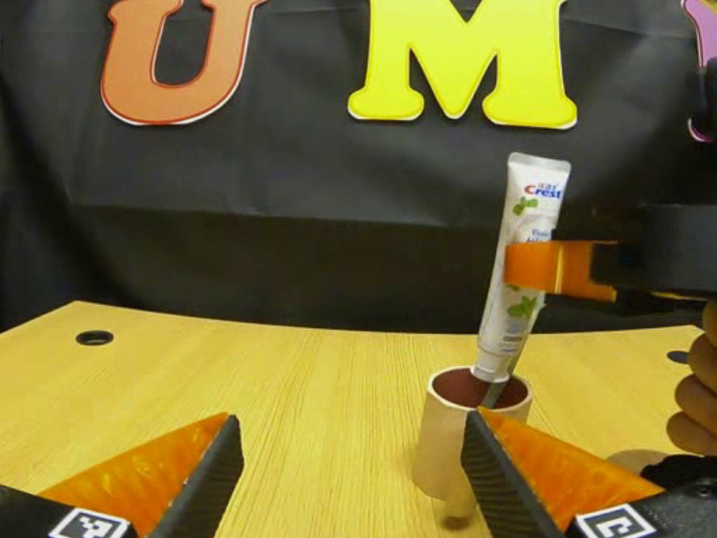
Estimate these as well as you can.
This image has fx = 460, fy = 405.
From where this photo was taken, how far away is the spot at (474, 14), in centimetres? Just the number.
56
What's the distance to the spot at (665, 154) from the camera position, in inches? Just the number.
22
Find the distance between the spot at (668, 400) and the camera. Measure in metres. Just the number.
0.40
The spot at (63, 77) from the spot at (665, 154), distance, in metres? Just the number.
1.00
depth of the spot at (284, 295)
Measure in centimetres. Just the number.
65
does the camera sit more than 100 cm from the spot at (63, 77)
nope
